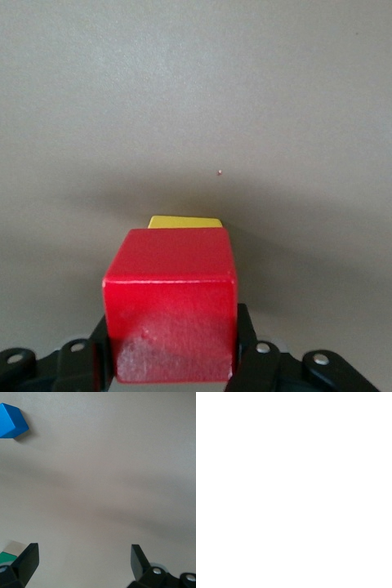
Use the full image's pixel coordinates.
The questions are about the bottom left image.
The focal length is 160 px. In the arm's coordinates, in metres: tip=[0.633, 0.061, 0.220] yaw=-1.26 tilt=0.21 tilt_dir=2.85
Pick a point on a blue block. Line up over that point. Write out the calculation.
Blue block: pixel (6, 420)
Spot straight below the gripper: (102, 488)
Gap right in the picture ≈ -0.184 m
Gap up in the picture ≈ 0.149 m
Picture right, in the arm's axes = (cos(yaw), sin(yaw)) = (cos(-1.26), sin(-1.26)) = (0.306, -0.952)
Picture up, in the arm's axes = (-sin(yaw), cos(yaw)) = (0.952, 0.306)
Move = gap right * picture right + gap up * picture up = -0.184 * (0.306, -0.952) + 0.149 * (0.952, 0.306) = (0.086, 0.221) m
Goal = tip + move = (0.633, 0.061) + (0.086, 0.221) = (0.719, 0.282) m
Distance to move = sqrt(0.086^2 + 0.221^2) = 0.237 m
Lined up to begin with (within 0.02 m)? 0.237 >= 0.02, so no
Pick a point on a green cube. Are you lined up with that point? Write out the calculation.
Green cube: pixel (4, 560)
Spot straight below the gripper: (102, 488)
Gap right in the picture ≈ -0.286 m
Gap up in the picture ≈ -0.216 m
Picture right, in the arm's axes = (cos(yaw), sin(yaw)) = (cos(-1.26), sin(-1.26)) = (0.306, -0.952)
Picture up, in the arm's axes = (-sin(yaw), cos(yaw)) = (0.952, 0.306)
Move = gap right * picture right + gap up * picture up = -0.286 * (0.306, -0.952) + (-0.216) * (0.952, 0.306) = (-0.293, 0.206) m
Goal = tip + move = (0.633, 0.061) + (-0.293, 0.206) = (0.340, 0.267) m
Distance to move = sqrt((-0.293)^2 + 0.206^2) = 0.358 m
Lined up (within 0.02 m)? 0.358 >= 0.02, so no
